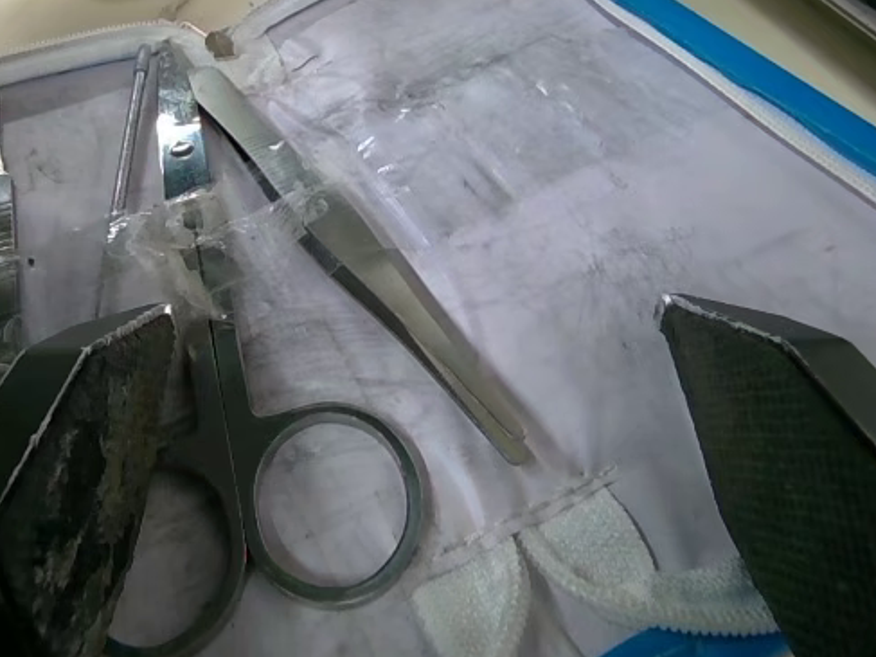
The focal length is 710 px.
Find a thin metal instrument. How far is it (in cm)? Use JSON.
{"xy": [339, 234], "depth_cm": 11.5}
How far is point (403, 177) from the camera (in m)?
0.125
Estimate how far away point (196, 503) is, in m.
0.090
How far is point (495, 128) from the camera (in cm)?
12.9
